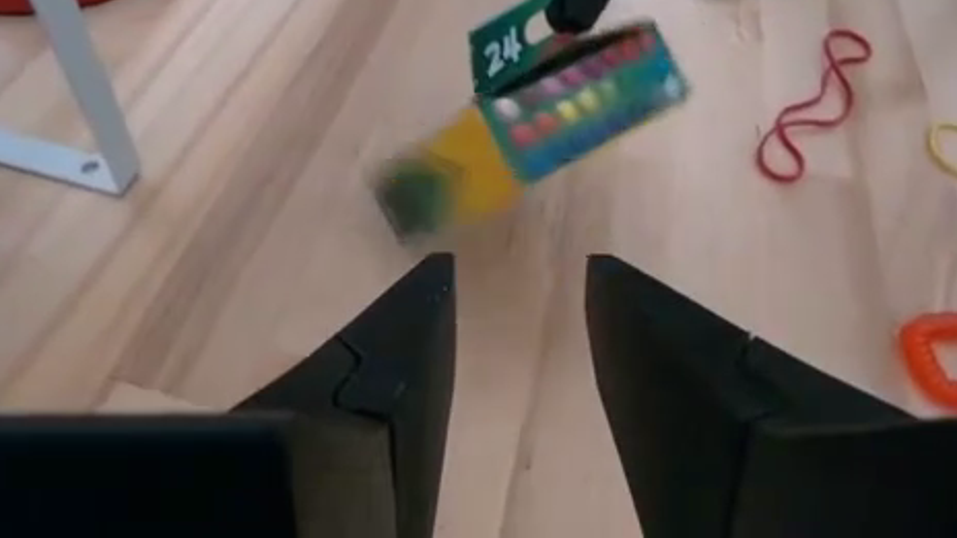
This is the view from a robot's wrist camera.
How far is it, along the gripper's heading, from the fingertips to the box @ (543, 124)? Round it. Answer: approx. 8 centimeters
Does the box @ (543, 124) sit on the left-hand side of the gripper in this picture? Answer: no
